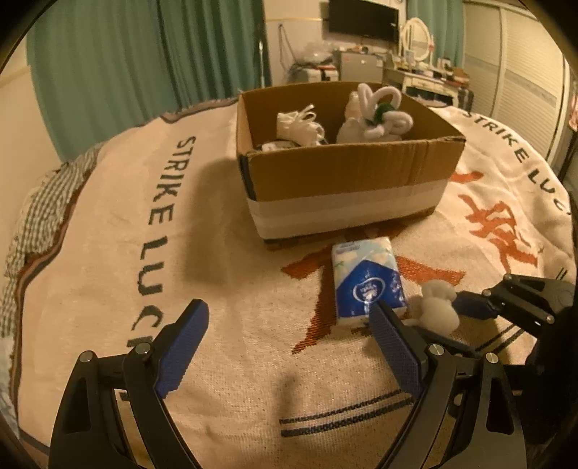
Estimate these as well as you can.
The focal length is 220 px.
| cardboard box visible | 1 |
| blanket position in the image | (224, 274) |
